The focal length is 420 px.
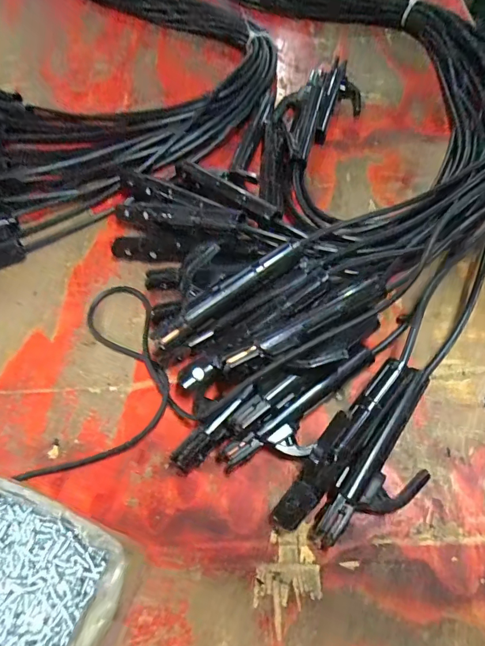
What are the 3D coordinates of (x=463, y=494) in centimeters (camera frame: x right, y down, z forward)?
(21.3, 16.6, 40.5)

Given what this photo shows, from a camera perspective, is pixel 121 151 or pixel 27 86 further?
pixel 27 86

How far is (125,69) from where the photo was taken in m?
0.769

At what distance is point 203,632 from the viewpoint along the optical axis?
366 mm

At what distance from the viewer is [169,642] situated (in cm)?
36.4

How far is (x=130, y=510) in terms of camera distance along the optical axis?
41.8 cm

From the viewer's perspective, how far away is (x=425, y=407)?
1.485 feet

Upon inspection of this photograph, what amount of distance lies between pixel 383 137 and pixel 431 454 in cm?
48.4

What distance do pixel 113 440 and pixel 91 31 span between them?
831 millimetres

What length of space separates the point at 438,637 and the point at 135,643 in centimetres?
25.8

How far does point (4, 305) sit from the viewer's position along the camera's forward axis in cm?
54.8

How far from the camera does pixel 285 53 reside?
80.5 cm

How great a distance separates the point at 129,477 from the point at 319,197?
449 millimetres

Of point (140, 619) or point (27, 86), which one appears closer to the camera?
point (140, 619)

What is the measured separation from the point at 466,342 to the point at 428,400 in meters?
0.086

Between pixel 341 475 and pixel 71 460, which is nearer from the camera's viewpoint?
pixel 341 475

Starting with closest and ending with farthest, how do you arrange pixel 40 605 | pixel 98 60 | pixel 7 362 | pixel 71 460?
pixel 40 605, pixel 71 460, pixel 7 362, pixel 98 60

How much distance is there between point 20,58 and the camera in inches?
32.81

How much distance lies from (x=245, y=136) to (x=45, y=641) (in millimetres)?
664

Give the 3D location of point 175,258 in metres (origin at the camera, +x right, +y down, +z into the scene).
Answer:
(-0.090, -0.086, 0.562)

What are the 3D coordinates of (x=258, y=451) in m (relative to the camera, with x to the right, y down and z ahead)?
(0.016, 0.131, 0.431)

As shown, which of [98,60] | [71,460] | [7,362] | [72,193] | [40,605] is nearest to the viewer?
[40,605]

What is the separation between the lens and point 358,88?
2.344 feet
